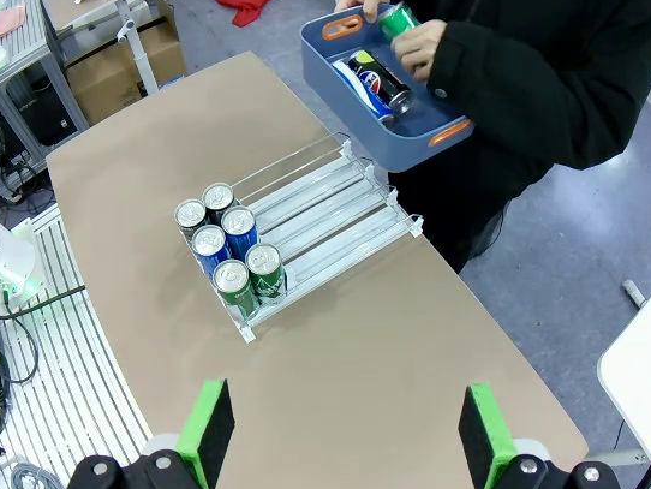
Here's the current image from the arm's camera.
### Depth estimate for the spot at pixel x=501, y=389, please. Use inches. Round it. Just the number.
26

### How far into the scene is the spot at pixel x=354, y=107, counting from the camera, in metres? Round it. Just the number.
0.58

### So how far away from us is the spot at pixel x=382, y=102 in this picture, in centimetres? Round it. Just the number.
62

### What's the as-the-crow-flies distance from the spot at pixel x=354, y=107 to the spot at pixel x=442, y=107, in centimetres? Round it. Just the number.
16

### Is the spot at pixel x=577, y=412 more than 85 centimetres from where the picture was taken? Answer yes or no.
Yes

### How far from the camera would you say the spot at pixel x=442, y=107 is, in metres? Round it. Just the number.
0.65

